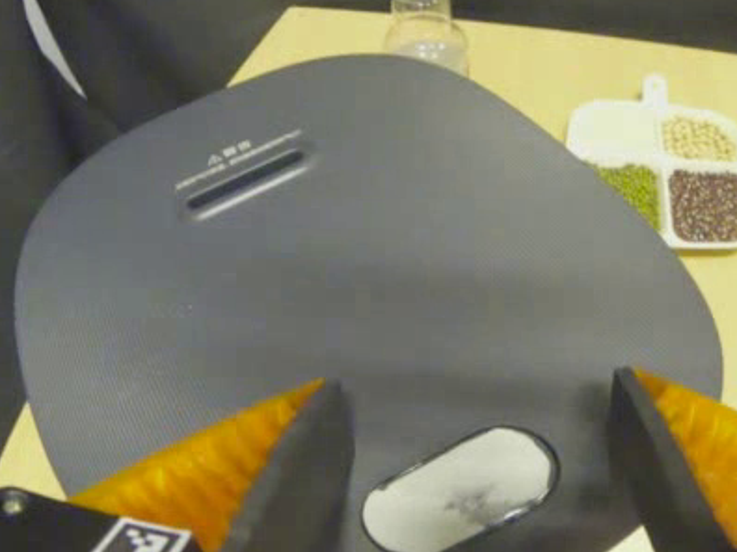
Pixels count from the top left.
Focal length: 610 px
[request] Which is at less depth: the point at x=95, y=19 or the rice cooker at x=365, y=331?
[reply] rice cooker at x=365, y=331
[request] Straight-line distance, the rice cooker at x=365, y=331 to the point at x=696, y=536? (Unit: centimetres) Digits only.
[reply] 12.9
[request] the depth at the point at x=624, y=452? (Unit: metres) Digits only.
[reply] 0.140
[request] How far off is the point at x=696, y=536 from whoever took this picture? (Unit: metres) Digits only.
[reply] 0.087
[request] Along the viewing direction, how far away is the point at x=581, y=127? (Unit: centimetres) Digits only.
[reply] 47.9
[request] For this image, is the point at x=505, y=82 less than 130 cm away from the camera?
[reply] yes
